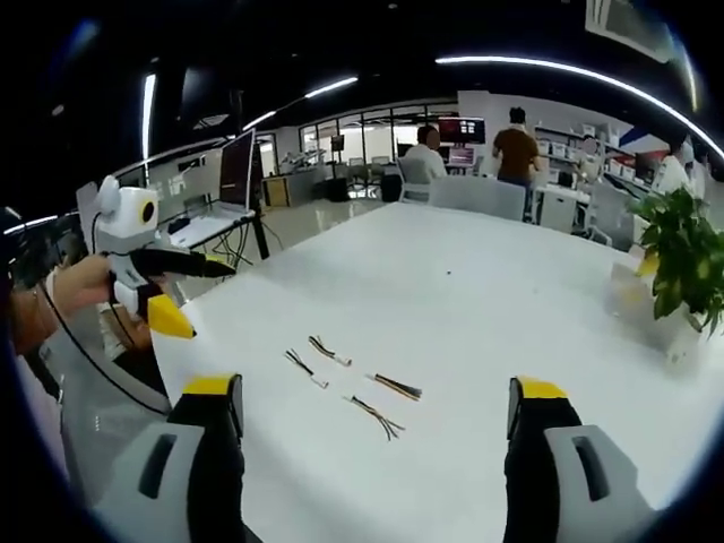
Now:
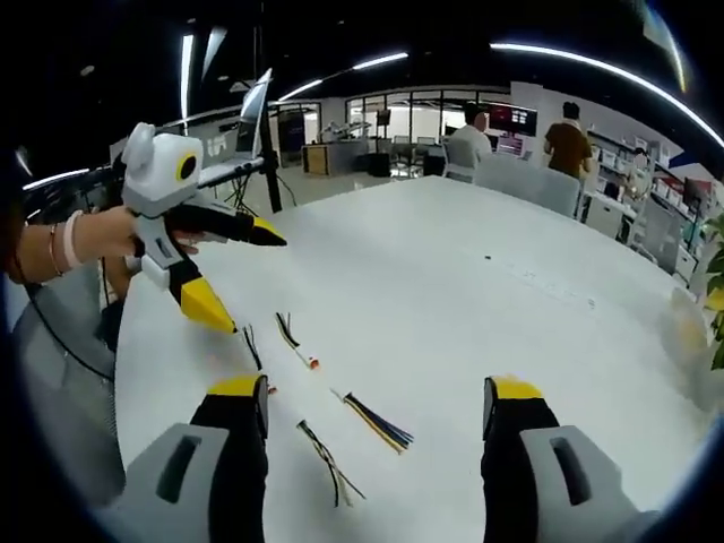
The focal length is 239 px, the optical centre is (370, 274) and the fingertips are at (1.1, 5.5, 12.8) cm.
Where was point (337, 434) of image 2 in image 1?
[377, 399]
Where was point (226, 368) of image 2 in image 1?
[285, 381]
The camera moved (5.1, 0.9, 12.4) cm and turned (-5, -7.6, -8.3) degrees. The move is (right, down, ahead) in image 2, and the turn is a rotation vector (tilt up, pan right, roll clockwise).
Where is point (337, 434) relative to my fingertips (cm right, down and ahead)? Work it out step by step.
In image 1: (377, 399)
Lens distortion: too large to triangulate
Depth ≈ 15.5 cm
Right of the camera ≈ -2.6 cm
Down from the camera ≈ 12.6 cm
Offset = (right, down, depth) - fingertips = (-2.6, 12.6, 15.5) - (1.1, 5.5, 12.8) = (-3.7, 7.1, 2.7) cm
If I closed now, would that point be between the fingertips? no
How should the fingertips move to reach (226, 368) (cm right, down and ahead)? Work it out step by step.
In image 1: (285, 381)
Lens distortion: too large to triangulate
Depth ≈ 20.1 cm
Right of the camera ≈ -15.0 cm
Down from the camera ≈ 9.7 cm
Offset = (right, down, depth) - fingertips = (-15.0, 9.7, 20.1) - (1.1, 5.5, 12.8) = (-16.1, 4.2, 7.3) cm
If I closed now, would that point be between the fingertips? no
